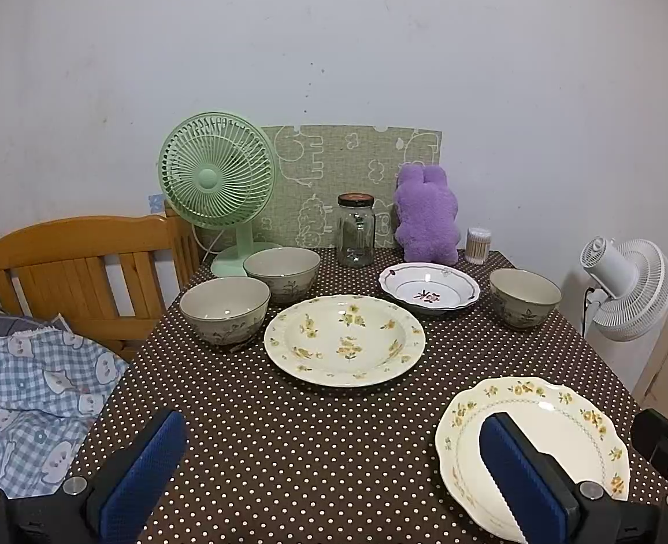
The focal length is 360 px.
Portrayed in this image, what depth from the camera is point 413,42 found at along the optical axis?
2.092ft

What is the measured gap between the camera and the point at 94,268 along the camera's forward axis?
790mm

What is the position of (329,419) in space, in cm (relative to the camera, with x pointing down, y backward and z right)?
(15.6, -35.3, -0.5)

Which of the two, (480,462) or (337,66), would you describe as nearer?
(480,462)

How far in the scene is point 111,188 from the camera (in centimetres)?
72.9

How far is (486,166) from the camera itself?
0.750 metres

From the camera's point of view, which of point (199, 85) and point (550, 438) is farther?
point (199, 85)

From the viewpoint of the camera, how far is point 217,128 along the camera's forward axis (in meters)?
0.514

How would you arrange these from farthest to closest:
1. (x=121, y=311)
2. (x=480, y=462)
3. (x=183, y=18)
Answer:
(x=121, y=311) > (x=183, y=18) > (x=480, y=462)

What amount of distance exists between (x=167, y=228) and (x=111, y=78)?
1.326ft

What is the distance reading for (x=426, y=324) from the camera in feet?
1.711

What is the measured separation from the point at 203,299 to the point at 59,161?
2.146 ft

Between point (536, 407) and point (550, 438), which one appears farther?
point (536, 407)

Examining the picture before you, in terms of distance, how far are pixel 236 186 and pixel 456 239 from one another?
1.459ft

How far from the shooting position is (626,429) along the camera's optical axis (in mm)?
293

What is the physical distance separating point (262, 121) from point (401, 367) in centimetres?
58.2

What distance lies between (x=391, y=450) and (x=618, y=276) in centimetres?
74.4

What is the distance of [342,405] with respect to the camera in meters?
0.372

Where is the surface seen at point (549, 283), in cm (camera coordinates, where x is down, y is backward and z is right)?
(1.1, -50.8, 35.3)

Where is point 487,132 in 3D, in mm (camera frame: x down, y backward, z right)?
(-327, -717, 350)

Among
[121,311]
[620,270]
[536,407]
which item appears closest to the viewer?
[536,407]

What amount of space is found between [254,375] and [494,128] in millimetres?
721

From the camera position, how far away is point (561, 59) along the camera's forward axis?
0.630 m
